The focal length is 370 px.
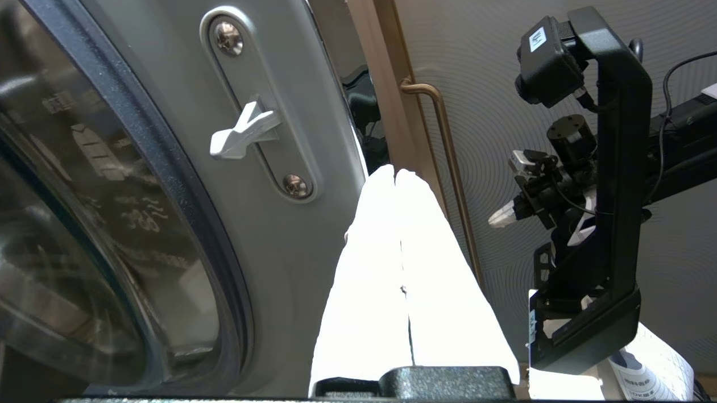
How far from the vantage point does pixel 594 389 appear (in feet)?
1.456

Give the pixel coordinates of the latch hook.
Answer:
(244,133)

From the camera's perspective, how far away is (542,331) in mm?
494

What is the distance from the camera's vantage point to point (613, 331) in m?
0.417

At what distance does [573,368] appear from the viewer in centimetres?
45.9

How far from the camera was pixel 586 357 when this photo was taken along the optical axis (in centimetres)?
44.5
